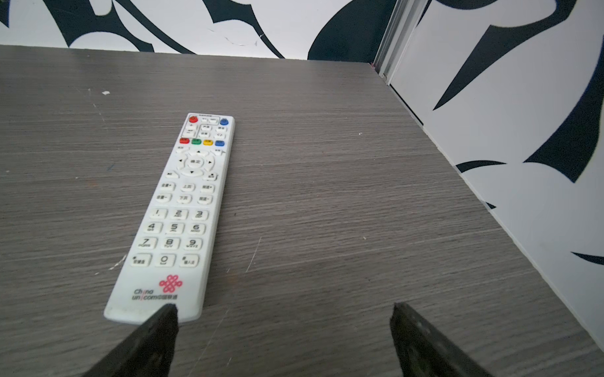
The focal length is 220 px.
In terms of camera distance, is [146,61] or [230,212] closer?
[230,212]

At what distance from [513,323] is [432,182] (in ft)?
0.415

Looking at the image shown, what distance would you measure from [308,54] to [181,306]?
0.431 m

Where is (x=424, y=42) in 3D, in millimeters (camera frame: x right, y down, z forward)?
(204, -230, 385)

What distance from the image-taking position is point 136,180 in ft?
0.611

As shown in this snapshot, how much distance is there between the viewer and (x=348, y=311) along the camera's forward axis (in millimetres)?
156

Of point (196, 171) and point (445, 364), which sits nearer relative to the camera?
point (445, 364)

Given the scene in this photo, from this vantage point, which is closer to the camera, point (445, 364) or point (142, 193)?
point (445, 364)

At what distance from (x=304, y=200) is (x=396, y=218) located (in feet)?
0.286

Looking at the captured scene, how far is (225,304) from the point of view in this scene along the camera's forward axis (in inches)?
5.63

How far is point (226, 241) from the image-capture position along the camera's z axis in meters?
0.168

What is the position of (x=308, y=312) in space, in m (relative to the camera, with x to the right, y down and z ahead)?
(0.004, 0.078, 0.150)

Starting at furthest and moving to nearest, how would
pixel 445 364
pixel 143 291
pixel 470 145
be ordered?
1. pixel 470 145
2. pixel 143 291
3. pixel 445 364

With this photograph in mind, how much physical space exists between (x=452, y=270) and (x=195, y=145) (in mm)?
243

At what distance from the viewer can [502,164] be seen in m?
0.290

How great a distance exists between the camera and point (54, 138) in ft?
0.650

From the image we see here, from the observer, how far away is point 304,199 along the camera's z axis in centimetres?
20.6

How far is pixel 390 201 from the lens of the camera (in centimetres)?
22.5

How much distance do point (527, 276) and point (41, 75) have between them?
0.547 meters

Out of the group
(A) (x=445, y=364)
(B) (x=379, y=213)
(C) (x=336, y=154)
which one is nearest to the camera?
(A) (x=445, y=364)

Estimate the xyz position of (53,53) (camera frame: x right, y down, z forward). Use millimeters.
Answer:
(-340, -174, 279)

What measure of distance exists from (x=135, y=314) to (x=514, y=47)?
425 millimetres

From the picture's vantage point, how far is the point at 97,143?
0.203 meters
